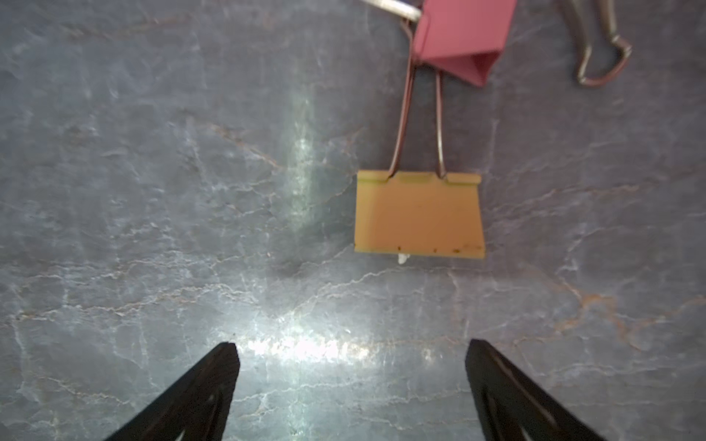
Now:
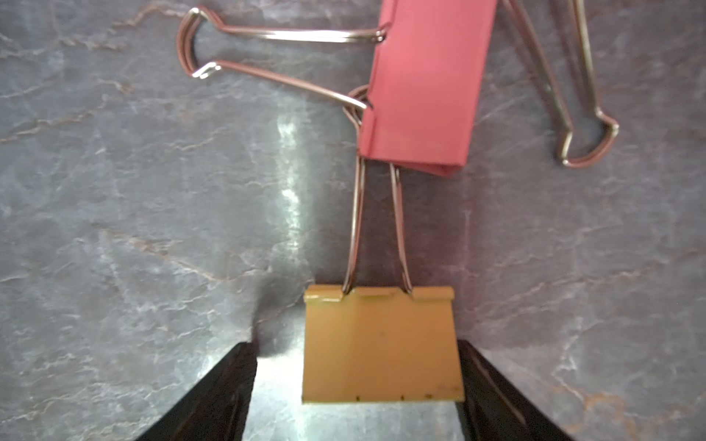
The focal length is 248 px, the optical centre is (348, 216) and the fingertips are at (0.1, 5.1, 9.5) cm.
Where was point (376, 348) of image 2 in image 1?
[415, 216]
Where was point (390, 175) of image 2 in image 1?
[434, 83]
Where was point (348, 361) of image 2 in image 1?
[392, 223]
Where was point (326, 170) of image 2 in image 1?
[379, 77]
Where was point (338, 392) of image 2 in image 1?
[383, 243]
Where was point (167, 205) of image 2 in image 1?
[245, 99]
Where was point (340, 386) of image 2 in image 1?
[385, 239]
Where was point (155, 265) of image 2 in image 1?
[230, 151]
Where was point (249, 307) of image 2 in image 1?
[304, 192]
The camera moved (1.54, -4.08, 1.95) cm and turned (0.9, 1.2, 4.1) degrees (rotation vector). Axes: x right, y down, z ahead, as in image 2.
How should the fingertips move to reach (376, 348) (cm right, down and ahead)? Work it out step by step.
Same point in image 1: (415, 216)
Lens distortion: small
Corrected for the turn = (415, 216) rotated by (-0.9, -1.2, -4.1) degrees = (409, 215)
Parallax in y = 215 - 348 = -133 px
Pixels from centre = 215 - 216 = -1 px
Depth = (focal length · move down - pixels from centre · move ahead) / parallax = (248 · (-4.08) - (-1) · 1.95) / (-133) = (-1011.84 - (-1.95)) / (-133) = -1009.89 / (-133) = 7.6 cm
Right of the camera ≈ 0.9 cm
Down from the camera ≈ 3.8 cm
From the fingertips = (right, down, depth) - fingertips = (0.9, 3.8, 7.6) - (0.1, 5.1, 9.5) = (0.8, -1.3, -1.9) cm
Between the fingers? no
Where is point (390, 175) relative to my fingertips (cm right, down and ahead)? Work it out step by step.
Same point in image 1: (434, 83)
Lens distortion: small, but non-square pixels can throw off triangulation
Depth ≈ 9.2 cm
Right of the camera = (x - centre x) · depth / focal length = (390 - 348) · 9.2 / 248 = 1.6 cm
Down from the camera = (y - centre y) · depth / focal length = (175 - 216) · 9.2 / 248 = -1.5 cm
From the fingertips = (right, down, depth) - fingertips = (1.6, -1.5, 9.2) - (0.1, 5.1, 9.5) = (1.5, -6.6, -0.3) cm
Between the fingers? no
